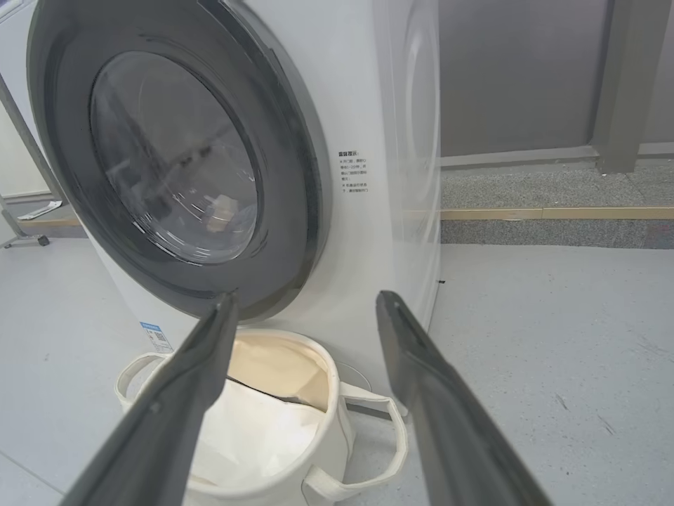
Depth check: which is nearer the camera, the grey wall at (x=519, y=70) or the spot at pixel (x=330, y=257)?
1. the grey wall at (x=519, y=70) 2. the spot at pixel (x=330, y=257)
2
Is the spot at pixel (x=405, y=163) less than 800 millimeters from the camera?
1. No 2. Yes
2
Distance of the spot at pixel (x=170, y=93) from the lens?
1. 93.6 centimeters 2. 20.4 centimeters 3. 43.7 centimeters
3
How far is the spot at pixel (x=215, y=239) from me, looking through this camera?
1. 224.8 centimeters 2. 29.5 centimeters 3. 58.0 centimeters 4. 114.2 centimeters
3
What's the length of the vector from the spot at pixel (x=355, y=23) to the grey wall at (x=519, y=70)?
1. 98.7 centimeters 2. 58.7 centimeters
1
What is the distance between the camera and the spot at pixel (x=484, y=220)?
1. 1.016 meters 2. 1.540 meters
1
